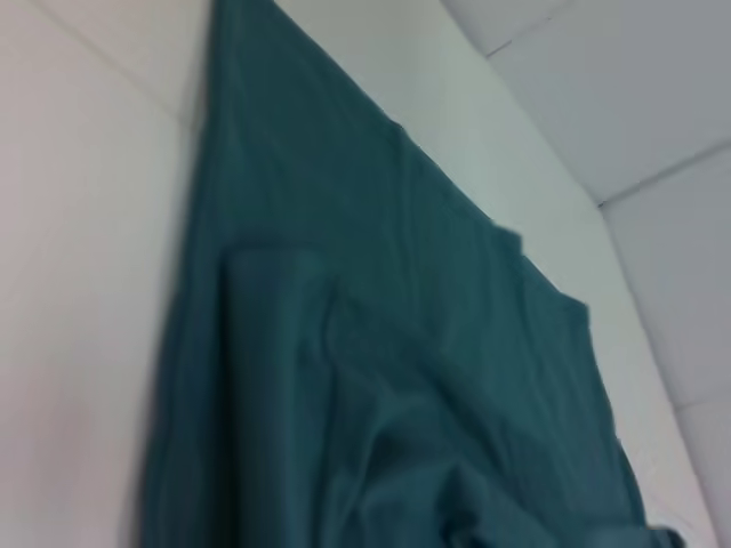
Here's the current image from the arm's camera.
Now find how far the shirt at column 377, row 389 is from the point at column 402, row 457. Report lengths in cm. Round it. 4
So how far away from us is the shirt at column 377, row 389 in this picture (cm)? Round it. 36
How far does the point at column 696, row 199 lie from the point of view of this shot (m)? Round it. 1.09
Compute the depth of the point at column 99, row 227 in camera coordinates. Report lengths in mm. 261
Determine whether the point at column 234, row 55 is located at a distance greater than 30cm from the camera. Yep.
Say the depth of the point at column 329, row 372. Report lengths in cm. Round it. 33
